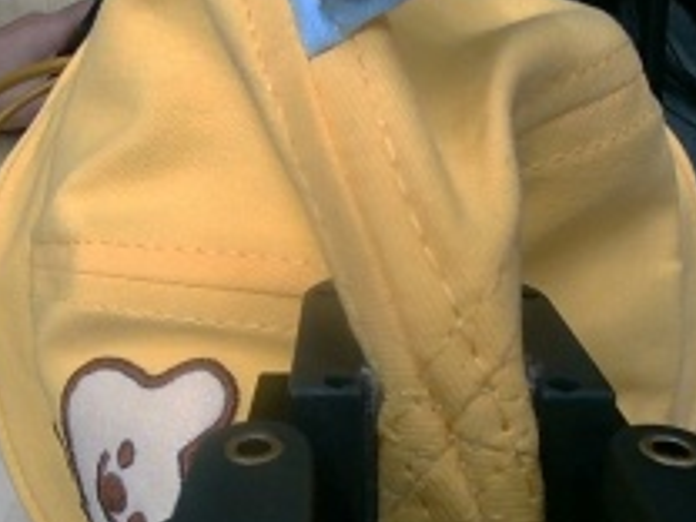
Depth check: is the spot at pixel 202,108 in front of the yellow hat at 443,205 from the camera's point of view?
no
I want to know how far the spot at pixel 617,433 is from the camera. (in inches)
Roughly 2.9in.
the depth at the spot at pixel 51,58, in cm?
That's 47.7cm.
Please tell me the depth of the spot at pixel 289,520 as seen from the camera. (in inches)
That's 2.4in.
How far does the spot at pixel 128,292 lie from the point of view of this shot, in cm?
About 11.9cm from the camera.
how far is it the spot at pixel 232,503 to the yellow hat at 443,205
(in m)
0.042m or so.
